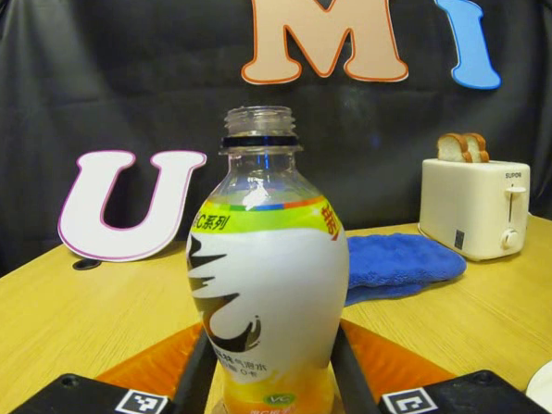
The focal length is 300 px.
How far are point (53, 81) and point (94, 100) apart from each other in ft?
0.483

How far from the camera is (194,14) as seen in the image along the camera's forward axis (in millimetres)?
517

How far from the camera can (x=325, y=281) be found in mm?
97

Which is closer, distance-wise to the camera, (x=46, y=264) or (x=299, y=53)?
(x=46, y=264)

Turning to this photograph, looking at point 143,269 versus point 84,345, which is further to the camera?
point 143,269

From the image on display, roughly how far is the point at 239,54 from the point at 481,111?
0.580 m

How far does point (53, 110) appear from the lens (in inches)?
20.32

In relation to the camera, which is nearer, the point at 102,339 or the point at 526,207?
the point at 102,339

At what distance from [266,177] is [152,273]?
0.407m

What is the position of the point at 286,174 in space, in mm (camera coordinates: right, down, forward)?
(4, -13, 106)

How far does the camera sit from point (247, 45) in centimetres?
54.6

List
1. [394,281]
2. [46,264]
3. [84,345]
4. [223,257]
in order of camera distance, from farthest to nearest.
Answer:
[46,264] → [394,281] → [84,345] → [223,257]

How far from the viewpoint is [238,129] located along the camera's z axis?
0.336 feet

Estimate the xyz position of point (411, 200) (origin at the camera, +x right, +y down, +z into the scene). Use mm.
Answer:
(320, -15, 647)

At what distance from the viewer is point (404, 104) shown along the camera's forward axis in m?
0.587

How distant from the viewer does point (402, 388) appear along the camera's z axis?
7.8cm

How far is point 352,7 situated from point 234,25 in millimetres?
284

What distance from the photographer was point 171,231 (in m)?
0.524

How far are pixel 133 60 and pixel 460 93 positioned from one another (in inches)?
30.01

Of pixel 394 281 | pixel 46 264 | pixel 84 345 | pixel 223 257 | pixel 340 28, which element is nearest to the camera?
pixel 223 257

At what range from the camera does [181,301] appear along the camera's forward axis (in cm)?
34.8

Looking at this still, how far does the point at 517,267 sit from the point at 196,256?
469 millimetres

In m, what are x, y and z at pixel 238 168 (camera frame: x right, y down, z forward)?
(-0.013, -0.016, 0.105)
